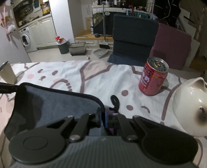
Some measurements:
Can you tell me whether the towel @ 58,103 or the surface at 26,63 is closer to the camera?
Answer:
towel @ 58,103
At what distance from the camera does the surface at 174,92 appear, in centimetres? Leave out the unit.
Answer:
24.4
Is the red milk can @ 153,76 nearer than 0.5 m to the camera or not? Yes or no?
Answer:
Yes.
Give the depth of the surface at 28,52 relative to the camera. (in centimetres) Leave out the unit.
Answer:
214.8
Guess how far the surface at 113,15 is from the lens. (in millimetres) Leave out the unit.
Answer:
1294
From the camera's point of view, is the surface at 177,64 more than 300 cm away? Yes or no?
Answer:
No.
